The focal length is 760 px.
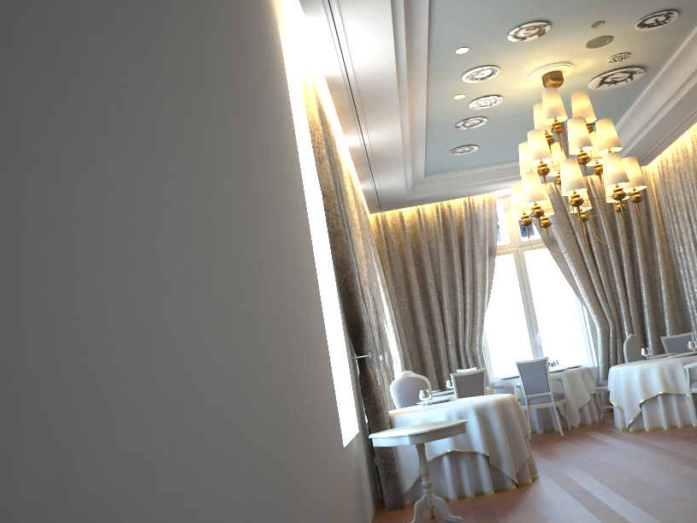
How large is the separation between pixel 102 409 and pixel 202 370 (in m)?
0.75

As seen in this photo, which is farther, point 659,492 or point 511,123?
point 511,123

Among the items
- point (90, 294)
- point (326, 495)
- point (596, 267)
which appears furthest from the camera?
point (596, 267)

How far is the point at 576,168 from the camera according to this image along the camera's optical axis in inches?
309

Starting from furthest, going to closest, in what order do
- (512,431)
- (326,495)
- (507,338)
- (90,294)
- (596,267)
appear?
(507,338)
(596,267)
(512,431)
(326,495)
(90,294)

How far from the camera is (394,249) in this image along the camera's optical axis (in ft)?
44.9

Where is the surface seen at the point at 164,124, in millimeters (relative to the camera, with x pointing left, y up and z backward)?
(560, 417, -2321)

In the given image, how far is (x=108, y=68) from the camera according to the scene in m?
1.91

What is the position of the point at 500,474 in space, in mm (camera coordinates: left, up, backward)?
(-1437, -2009, -7127)

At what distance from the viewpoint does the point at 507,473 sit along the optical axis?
7.04 metres

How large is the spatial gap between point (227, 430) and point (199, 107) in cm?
119

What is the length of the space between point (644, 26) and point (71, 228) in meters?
7.61

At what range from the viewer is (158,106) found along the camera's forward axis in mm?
2290

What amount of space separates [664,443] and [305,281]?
534cm

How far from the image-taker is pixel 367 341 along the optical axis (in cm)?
745

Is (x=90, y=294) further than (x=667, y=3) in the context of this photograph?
No

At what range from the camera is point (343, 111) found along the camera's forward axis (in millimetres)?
8163

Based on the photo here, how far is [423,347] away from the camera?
43.0 feet

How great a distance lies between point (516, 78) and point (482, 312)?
526 centimetres

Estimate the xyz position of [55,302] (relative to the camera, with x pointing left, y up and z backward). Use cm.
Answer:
(54, -8, -140)

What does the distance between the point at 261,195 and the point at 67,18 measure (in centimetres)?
215

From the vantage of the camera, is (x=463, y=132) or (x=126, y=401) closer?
(x=126, y=401)

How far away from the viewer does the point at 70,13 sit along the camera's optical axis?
5.65 feet
